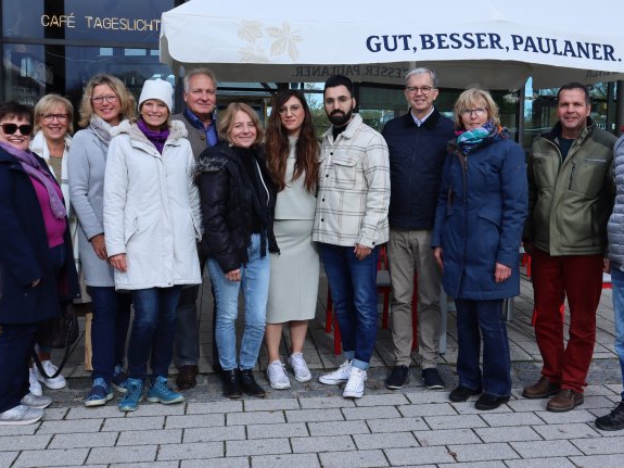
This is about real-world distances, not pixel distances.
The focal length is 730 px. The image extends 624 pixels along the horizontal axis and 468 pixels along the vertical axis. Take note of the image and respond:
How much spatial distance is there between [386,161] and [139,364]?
72.8 inches

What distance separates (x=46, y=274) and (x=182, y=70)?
2.13m

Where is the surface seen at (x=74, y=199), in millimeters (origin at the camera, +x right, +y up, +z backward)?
(-1315, 193, -4093)

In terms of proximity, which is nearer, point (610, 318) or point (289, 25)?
point (289, 25)

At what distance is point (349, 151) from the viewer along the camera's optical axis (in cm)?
430

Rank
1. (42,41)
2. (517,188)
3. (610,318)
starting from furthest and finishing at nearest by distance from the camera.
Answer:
(42,41) → (610,318) → (517,188)

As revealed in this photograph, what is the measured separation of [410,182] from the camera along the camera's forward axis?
4381 mm

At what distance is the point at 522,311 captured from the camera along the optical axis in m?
6.48

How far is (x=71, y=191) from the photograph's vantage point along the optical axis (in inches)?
162

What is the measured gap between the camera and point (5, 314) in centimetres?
374

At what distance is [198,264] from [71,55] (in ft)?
18.0

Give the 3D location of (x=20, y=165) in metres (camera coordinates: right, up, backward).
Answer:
(-1.47, 0.35, -3.74)

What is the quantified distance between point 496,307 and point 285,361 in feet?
5.23

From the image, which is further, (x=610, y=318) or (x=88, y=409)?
(x=610, y=318)

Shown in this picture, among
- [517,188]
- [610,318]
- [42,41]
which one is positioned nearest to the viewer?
[517,188]

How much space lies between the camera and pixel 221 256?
4114 millimetres

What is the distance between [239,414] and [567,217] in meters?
2.10

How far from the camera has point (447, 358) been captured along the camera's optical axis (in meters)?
5.05

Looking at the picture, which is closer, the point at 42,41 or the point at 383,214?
the point at 383,214

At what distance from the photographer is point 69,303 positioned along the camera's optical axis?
13.7 ft

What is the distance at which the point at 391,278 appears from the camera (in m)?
4.53

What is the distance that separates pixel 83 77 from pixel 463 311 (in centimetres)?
619

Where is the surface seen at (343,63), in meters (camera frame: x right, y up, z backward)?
(0.18, 0.95, -4.05)
